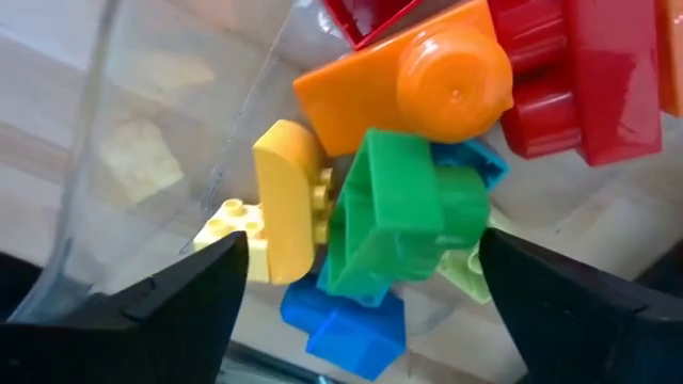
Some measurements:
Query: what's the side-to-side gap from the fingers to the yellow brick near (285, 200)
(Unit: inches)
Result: left 1.2
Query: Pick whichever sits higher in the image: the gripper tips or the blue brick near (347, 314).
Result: the gripper tips
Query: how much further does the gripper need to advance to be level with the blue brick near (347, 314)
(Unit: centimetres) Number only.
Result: 3.3
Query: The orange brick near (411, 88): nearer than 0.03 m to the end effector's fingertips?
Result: nope
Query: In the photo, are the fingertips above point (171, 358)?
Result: yep
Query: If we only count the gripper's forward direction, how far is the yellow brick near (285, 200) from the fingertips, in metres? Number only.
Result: 0.027
